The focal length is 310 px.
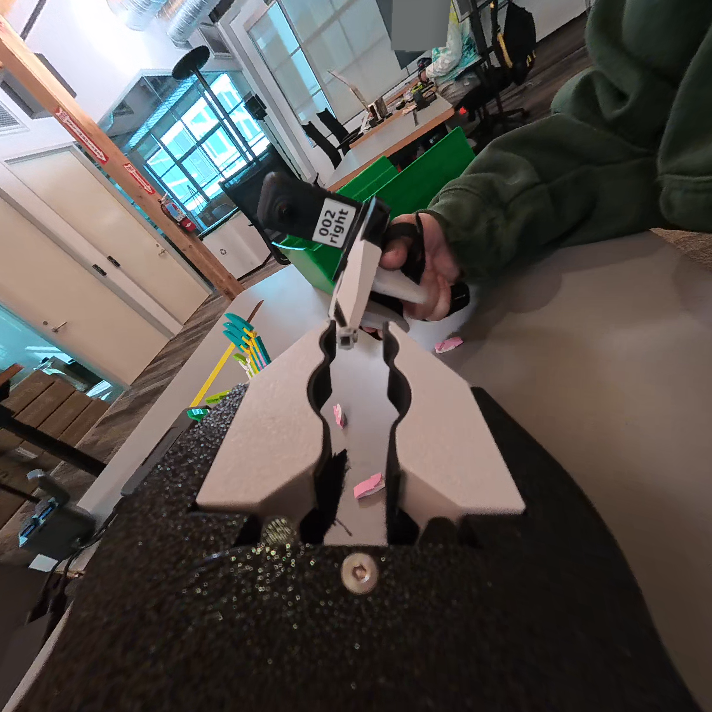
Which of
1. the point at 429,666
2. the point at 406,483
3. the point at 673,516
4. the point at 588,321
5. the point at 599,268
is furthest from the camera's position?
the point at 599,268

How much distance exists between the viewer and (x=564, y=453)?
0.176 metres

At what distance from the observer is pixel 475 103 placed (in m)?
2.564

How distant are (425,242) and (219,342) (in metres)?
0.563

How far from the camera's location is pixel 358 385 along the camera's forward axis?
31.8 cm

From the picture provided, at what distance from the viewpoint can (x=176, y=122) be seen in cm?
494.5

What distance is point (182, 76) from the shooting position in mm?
2849

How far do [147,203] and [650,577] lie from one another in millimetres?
4034

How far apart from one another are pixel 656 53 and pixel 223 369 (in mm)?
597

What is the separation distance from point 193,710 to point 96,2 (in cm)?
579.2

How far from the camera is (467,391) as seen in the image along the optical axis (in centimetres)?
9.3

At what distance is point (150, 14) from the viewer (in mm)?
3591

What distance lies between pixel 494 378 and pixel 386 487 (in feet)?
0.373

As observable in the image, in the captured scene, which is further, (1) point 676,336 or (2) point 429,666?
(1) point 676,336

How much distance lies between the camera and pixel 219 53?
495.7cm

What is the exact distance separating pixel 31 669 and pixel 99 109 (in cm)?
555.1

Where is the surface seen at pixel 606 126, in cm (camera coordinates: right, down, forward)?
(20.3, -18.6, 25.4)

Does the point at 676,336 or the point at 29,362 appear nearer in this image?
the point at 676,336

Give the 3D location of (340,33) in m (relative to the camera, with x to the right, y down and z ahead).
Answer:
(-0.252, -5.043, 4.903)

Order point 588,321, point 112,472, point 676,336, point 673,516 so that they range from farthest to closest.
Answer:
point 112,472
point 588,321
point 676,336
point 673,516

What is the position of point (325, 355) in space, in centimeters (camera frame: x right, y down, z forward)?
(-1.1, 0.0, 10.9)

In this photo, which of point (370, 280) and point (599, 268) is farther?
point (599, 268)

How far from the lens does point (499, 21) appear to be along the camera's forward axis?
244.2 centimetres
